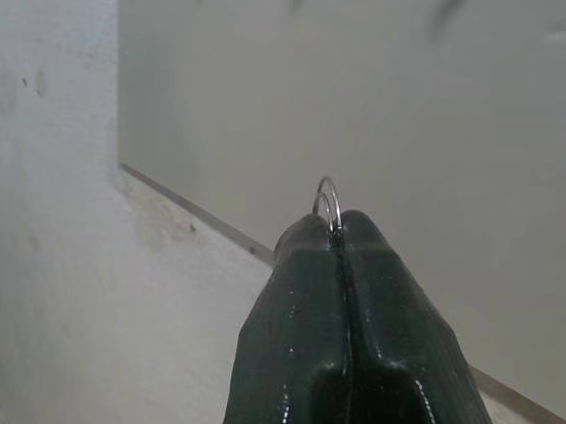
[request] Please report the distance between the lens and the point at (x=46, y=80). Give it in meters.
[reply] I'd say 0.362 m.
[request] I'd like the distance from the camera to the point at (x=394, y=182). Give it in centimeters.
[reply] Maybe 15.2 cm.
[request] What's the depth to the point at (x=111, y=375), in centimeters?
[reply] Roughly 39.5 cm from the viewpoint.
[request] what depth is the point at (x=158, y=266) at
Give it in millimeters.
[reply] About 292 mm.
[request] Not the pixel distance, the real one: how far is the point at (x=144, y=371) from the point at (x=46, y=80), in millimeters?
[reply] Looks like 261 mm.
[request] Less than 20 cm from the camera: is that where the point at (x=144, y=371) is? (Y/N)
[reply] N
